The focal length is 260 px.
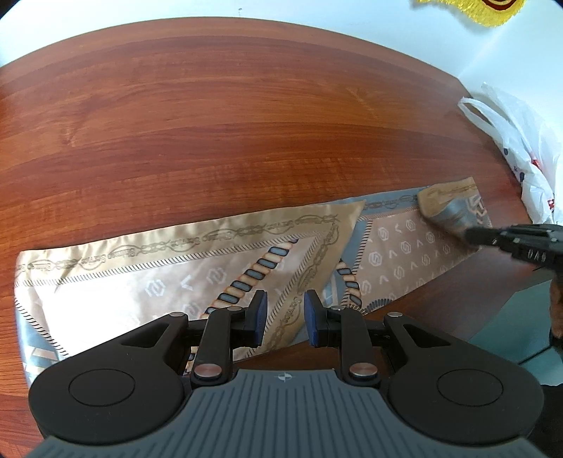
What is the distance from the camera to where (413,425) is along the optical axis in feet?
0.129

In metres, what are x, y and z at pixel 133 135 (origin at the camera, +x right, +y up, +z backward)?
(-0.175, 0.111, -0.251)

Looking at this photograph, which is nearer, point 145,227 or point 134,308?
point 134,308

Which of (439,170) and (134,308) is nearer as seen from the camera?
(134,308)

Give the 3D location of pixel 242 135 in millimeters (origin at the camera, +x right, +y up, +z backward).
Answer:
(-52, 115, -296)

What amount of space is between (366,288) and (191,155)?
9.33 inches

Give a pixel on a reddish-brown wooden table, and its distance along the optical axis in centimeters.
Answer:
(211, 116), 29.3 centimeters

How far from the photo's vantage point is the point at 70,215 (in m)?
0.197

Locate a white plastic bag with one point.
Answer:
[521,148]

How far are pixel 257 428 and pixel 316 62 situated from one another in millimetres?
523

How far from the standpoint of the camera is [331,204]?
0.298 metres

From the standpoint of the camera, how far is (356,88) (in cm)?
42.1

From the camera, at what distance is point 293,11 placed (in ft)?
1.458

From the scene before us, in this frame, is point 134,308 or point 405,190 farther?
point 405,190

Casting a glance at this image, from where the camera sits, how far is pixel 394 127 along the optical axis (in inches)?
16.13

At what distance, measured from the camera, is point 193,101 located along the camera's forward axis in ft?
0.965

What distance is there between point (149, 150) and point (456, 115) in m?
0.719

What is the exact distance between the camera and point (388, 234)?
30.8cm

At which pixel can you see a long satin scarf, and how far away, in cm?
(116, 275), 19.7 cm

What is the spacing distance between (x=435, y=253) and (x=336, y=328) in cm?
29.8
